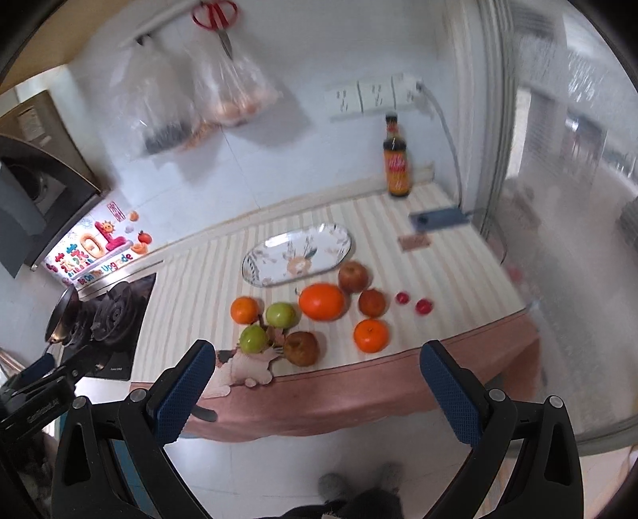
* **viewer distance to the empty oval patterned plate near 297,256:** 60 cm
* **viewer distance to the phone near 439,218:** 57 cm
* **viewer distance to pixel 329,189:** 69 cm
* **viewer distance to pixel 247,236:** 72 cm
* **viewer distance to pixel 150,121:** 35 cm
